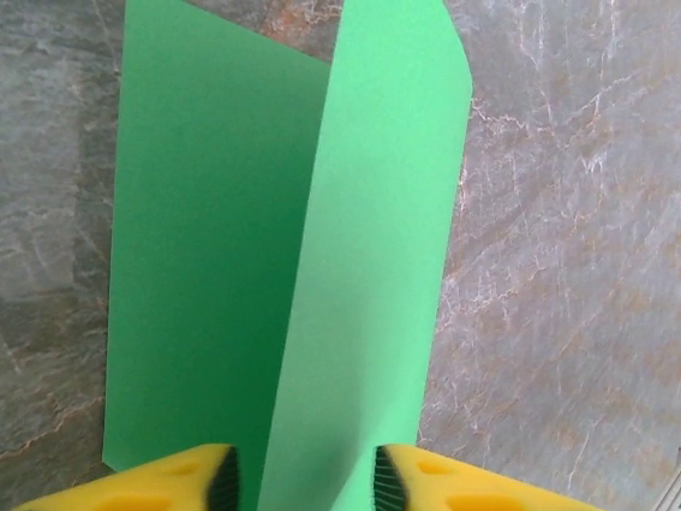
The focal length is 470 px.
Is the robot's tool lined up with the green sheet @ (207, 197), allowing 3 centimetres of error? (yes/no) No
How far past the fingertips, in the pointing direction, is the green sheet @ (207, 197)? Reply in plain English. Counting only the direction the gripper points, the green sheet @ (207, 197) is ahead of the jaw tips by 0.7 inches.
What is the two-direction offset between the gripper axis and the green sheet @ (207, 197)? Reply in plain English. The alignment correction needed for the green sheet @ (207, 197) in the gripper's own frame is 0.7 inches left and 1.9 inches up.
